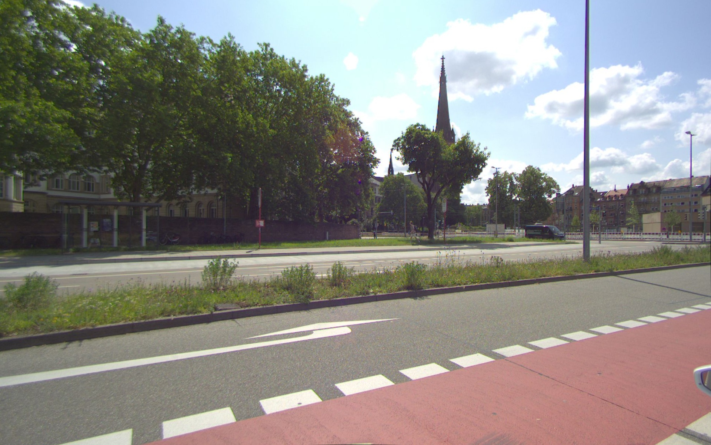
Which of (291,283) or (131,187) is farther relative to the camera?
(131,187)

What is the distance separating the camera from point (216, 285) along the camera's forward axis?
702cm

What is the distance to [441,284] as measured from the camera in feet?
26.5

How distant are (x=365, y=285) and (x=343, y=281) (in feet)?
1.57

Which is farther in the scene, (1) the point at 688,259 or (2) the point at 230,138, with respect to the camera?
(2) the point at 230,138

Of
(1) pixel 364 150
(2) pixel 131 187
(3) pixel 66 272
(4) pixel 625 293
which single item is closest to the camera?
(4) pixel 625 293

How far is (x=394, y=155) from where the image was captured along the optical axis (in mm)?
36493

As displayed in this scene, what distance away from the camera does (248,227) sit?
37.0 meters

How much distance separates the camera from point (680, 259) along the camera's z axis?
14397mm

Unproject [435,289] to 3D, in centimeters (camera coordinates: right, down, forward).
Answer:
(166, 133, 786)

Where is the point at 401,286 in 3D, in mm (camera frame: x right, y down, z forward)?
(912, 1240, 7734)

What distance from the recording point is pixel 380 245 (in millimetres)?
24023

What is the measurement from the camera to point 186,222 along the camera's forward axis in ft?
103

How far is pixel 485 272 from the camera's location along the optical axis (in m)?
9.13

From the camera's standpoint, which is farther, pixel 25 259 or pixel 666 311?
pixel 25 259

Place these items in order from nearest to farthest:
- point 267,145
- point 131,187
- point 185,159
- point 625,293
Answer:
point 625,293
point 185,159
point 131,187
point 267,145

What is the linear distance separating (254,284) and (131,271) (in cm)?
759

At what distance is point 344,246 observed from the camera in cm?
2295

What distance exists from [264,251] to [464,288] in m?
13.5

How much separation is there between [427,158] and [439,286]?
27.6 meters

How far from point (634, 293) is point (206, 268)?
904cm

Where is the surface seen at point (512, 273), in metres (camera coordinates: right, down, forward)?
(4.15, 1.24, 9.82)

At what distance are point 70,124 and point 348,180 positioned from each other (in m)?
28.7
